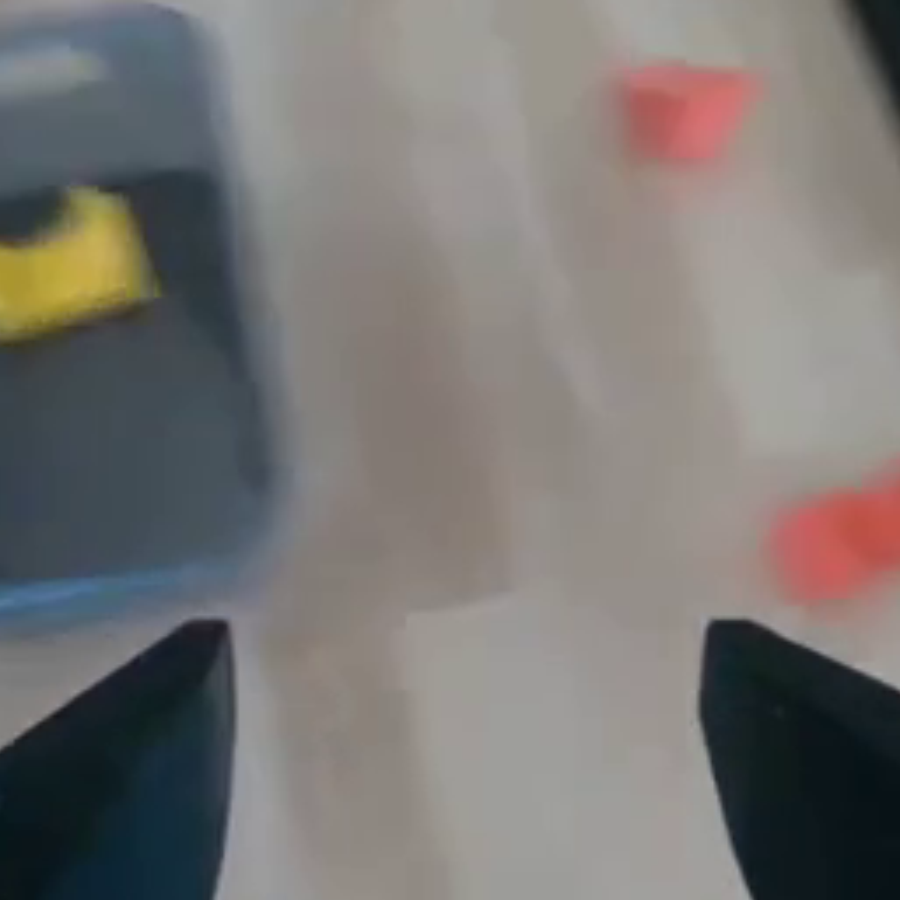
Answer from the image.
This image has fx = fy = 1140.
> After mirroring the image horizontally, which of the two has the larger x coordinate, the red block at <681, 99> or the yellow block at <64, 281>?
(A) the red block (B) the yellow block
B
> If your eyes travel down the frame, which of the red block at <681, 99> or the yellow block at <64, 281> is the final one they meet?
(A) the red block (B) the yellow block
B
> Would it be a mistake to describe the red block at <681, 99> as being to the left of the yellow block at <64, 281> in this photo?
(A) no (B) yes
B
